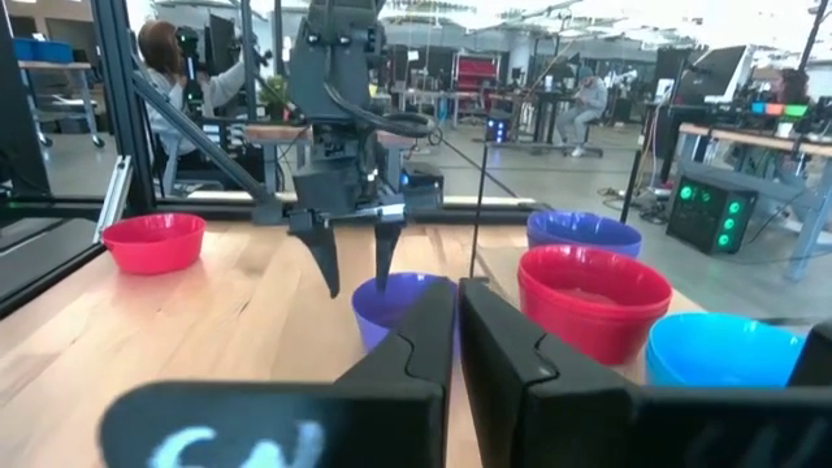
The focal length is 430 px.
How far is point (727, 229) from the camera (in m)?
2.972
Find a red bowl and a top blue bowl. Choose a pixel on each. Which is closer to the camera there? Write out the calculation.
Red bowl: pixel (157, 254), depth ≈ 59.1 cm
Top blue bowl: pixel (590, 229), depth ≈ 51.4 cm
Compare the depths: 51.4 < 59.1
Answer: top blue bowl
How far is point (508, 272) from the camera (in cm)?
54.6
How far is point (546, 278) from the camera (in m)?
0.431
